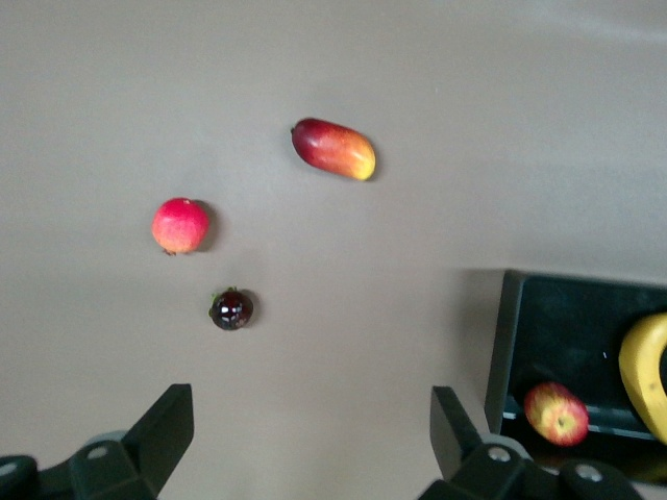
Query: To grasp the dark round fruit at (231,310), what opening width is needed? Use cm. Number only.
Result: 5.9
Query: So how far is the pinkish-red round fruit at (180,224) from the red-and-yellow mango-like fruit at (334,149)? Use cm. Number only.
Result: 23.4
